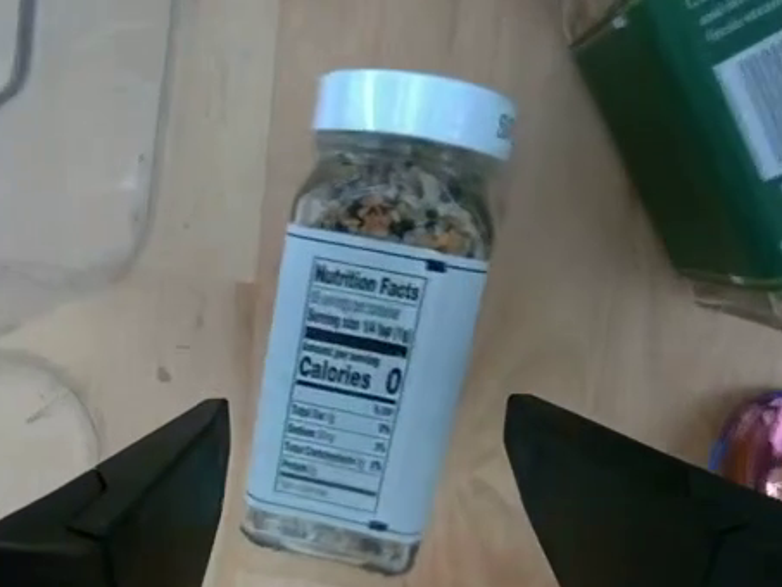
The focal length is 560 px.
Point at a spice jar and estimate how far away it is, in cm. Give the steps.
Position in the image: (375, 328)
Endpoints: (277, 297), (472, 336)
Size in pixels = √((472 - 277)² + (336 - 297)²) = 199 px
Physical size ≈ 4.0 cm
Depth = focal length · physical size / size in pixels = 560 · 4.0 / 199 = 11.3 cm
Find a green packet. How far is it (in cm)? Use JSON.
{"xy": [722, 138], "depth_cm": 10.0}
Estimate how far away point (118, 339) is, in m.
0.166
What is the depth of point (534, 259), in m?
0.147
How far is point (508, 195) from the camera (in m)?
0.145
